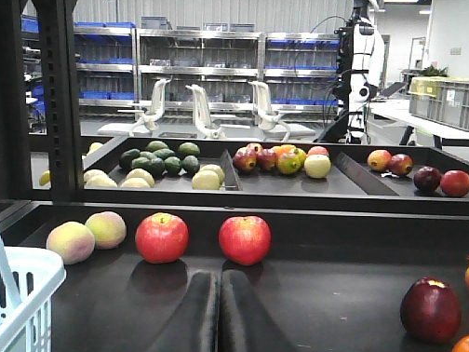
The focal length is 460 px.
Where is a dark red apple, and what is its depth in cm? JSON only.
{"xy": [430, 306], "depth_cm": 59.6}
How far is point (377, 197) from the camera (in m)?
1.03
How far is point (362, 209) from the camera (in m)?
1.04
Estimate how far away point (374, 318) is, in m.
0.68
